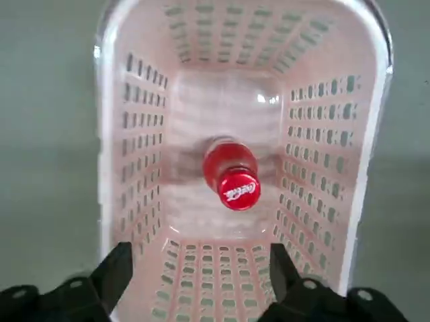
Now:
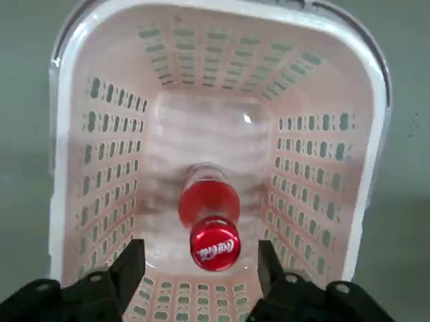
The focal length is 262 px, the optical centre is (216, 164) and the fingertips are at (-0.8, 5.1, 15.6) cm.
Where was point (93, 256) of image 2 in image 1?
[130, 213]
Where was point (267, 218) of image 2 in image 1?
[282, 184]
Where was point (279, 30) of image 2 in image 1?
[289, 1]
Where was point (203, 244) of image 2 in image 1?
[229, 186]
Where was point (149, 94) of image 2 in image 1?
[170, 72]
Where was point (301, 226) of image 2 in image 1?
[313, 185]
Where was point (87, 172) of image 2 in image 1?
[125, 136]
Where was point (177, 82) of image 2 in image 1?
[194, 60]
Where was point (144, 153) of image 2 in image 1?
[166, 127]
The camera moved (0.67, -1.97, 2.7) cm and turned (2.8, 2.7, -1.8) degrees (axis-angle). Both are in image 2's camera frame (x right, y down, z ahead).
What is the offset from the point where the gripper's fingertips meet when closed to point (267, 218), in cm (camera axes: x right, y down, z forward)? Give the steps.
Same point in image 1: (282, 184)
Lens distortion: small
Without the rotation = (282, 184) rotated by (-2.8, -2.7, 1.8) degrees = (268, 199)
Disparity in y = 199 - 218 = -19 px
Pixels from centre = 199 - 164 = 35 px
Depth = (focal length · move down - pixels from centre · move ahead) / disparity = (262 · (-1.97) - 35 · 2.7) / (-19) = (-516.14 - 94.5) / (-19) = -610.64 / (-19) = 32.1 cm
Right of the camera = (x - centre x) · depth / focal length = (267 - 216) · 32.1 / 262 = 6.2 cm
Down from the camera = (y - centre y) · depth / focal length = (218 - 164) · 32.1 / 262 = 6.6 cm
Offset = (right, down, depth) - fingertips = (6.2, 6.6, 32.1) - (-0.8, 5.1, 15.6) = (7.0, 1.5, 16.5) cm
Between the fingers? no
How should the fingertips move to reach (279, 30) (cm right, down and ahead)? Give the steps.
Same point in image 1: (289, 1)
Lens distortion: small
Without the rotation = (289, 1) rotated by (-2.8, -2.7, 1.8) degrees = (279, 22)
Disparity in y = 22 - 30 = -8 px, too small to triangulate
Depth by eye ≈ 15.2 cm
Right of the camera = (x - centre x) · depth / focal length = (279 - 216) · 15.2 / 262 = 3.7 cm
Down from the camera = (y - centre y) · depth / focal length = (30 - 164) · 15.2 / 262 = -7.8 cm
Offset = (right, down, depth) - fingertips = (3.7, -7.8, 15.2) - (-0.8, 5.1, 15.6) = (4.5, -12.9, -0.4) cm
Between the fingers? no
